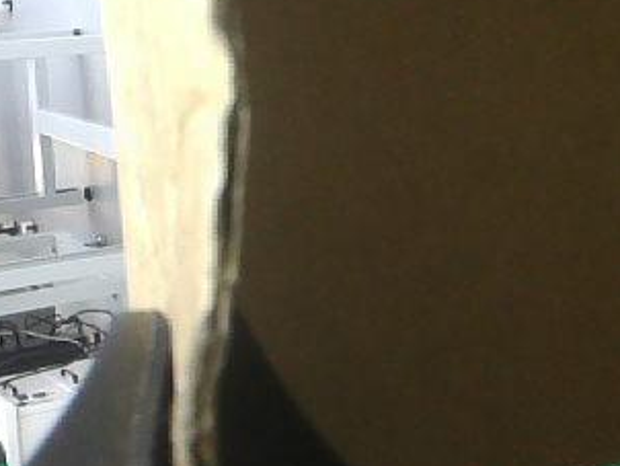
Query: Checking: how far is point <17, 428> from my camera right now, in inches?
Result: It's 93.1 inches away.
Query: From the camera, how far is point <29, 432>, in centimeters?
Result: Close to 238.5 centimeters.
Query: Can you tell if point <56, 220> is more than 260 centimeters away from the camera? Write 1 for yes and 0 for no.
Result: 1
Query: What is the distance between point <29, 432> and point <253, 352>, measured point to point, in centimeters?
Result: Looks like 241.3 centimeters.
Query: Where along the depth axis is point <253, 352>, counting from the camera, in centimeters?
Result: Roughly 10.6 centimeters.
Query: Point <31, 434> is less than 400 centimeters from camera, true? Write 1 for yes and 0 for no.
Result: 1
